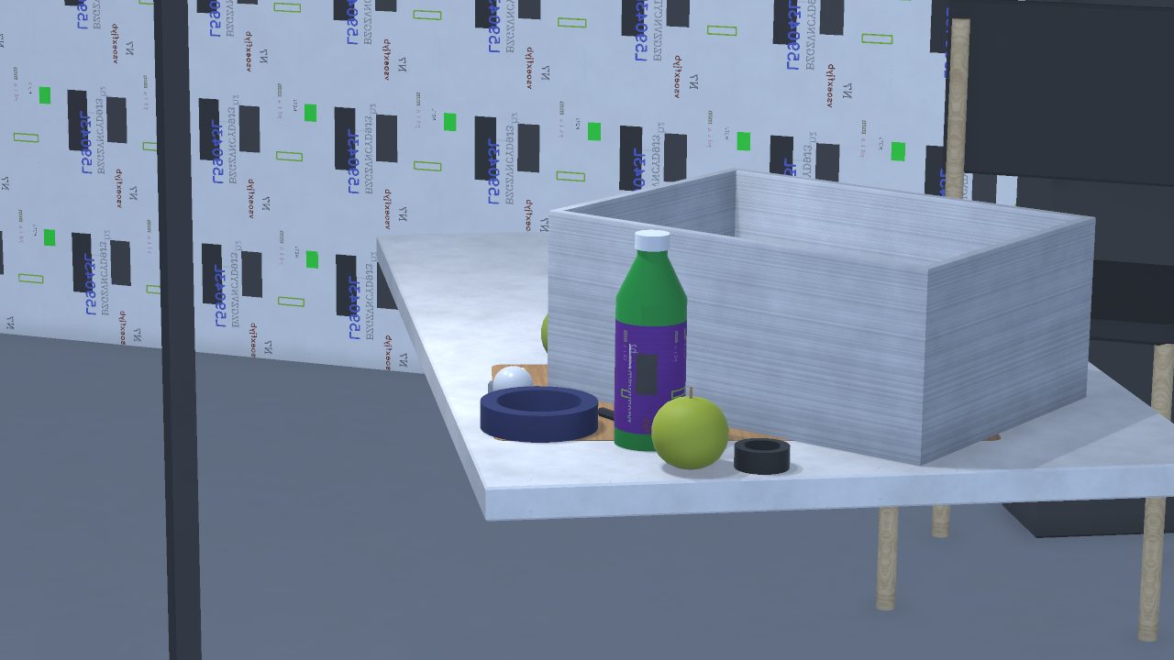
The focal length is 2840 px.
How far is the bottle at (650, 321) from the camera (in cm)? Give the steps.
Physical size ~ 19.0 cm
Edges: (648, 451), (652, 230)
Apparent size = sqrt((652 - 648)**2 + (451 - 230)**2) = 221 px
Distance = focal length * physical size / apparent size = 2840 * 19.0 / 221 = 244.2 cm
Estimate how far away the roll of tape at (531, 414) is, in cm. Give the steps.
Physical size ~ 10.3 cm
Edges: (480, 414), (597, 414)
Apparent size = 597 - 480 = 117 px
Distance = focal length * physical size / apparent size = 2840 * 10.3 / 117 = 250.0 cm
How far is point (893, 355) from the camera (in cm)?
239.6
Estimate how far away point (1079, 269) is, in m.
2.58
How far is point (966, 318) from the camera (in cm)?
242.5
